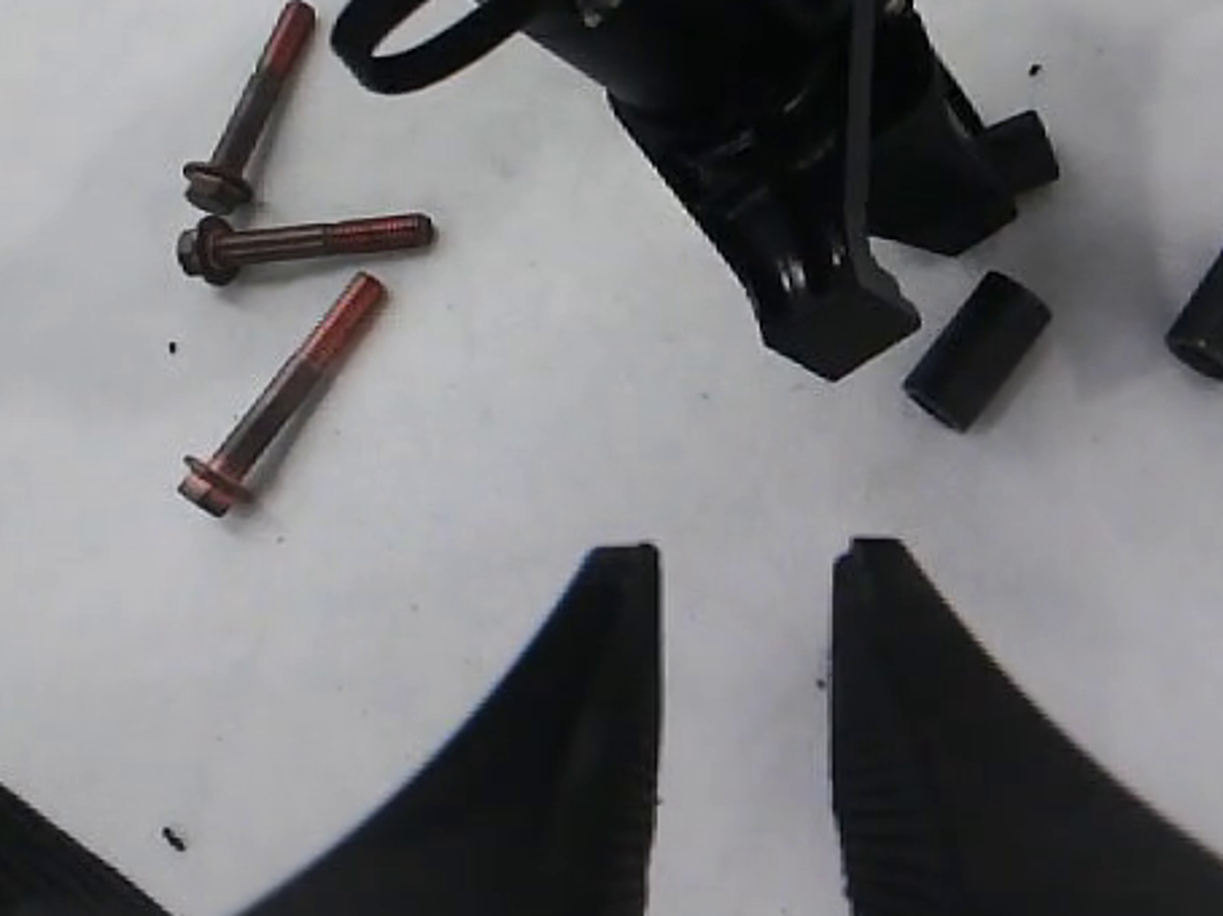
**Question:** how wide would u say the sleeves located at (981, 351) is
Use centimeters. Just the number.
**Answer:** 1.8

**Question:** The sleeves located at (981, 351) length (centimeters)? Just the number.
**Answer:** 3.6

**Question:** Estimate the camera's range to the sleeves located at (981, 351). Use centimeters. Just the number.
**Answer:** 29.3

